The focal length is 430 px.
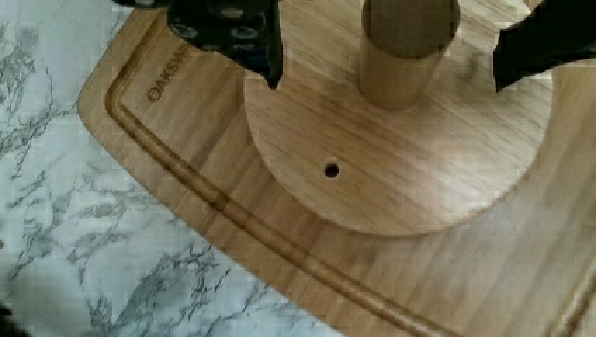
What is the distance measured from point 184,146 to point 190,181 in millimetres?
20

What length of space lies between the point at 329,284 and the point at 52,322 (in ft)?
0.542

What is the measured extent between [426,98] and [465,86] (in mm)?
18

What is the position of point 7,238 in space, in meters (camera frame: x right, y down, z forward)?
(-0.180, 0.045, 0.263)

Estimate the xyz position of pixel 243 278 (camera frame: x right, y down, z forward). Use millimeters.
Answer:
(-34, 63, 239)

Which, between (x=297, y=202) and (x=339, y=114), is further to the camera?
(x=297, y=202)

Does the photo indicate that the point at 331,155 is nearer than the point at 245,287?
Yes

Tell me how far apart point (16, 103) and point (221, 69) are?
0.143 m

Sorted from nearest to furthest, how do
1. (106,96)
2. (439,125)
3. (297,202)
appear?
1. (439,125)
2. (297,202)
3. (106,96)

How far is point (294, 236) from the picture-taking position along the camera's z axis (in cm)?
22.2

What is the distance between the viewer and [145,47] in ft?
0.817

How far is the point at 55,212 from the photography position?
261 millimetres

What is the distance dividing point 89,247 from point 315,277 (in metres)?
0.137

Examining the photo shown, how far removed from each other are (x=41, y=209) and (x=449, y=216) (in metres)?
0.234

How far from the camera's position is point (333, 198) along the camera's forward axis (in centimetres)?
19.9

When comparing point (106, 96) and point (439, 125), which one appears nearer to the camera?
point (439, 125)

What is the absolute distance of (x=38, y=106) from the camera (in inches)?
10.77

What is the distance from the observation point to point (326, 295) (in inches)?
8.51

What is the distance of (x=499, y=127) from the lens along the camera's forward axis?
19.5 cm

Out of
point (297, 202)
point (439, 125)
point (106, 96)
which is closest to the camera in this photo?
point (439, 125)

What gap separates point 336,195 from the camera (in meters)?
0.199

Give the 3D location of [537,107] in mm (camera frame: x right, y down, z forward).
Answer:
(104, -25, 194)

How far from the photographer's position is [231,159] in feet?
0.760
